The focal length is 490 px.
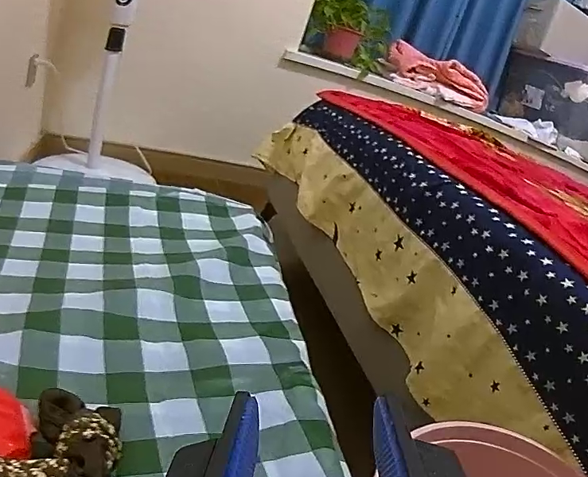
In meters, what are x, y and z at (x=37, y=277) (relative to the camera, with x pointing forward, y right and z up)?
(0.375, -0.217, -0.028)

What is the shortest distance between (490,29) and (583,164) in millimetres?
875

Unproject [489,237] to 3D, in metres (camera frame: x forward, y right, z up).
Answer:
(0.534, 0.224, 0.004)

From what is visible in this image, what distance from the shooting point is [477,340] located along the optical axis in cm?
50.5

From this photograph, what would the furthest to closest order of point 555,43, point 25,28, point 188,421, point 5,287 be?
point 555,43 → point 25,28 → point 5,287 → point 188,421

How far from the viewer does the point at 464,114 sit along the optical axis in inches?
70.44

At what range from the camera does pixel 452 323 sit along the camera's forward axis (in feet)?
1.77

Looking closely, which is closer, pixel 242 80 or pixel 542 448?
pixel 542 448

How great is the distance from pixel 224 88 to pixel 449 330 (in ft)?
4.09

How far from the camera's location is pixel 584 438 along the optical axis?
358 millimetres

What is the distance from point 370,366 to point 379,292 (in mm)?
111

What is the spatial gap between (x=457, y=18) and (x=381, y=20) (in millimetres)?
629

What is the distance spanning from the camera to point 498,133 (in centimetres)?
189.2

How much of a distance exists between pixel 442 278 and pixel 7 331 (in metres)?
0.48

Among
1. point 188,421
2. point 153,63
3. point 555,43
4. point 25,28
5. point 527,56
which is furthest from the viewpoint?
point 527,56

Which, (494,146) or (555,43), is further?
(555,43)

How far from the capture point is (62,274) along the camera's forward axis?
38.9cm

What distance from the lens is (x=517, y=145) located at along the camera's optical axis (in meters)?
1.94

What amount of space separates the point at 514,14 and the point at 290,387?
2650mm

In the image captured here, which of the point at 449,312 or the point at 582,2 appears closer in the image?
the point at 449,312

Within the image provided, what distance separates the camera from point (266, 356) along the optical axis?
355 millimetres

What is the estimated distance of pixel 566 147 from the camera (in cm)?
210.0

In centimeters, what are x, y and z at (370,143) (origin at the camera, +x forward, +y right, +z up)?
(85.4, 13.4, 17.0)
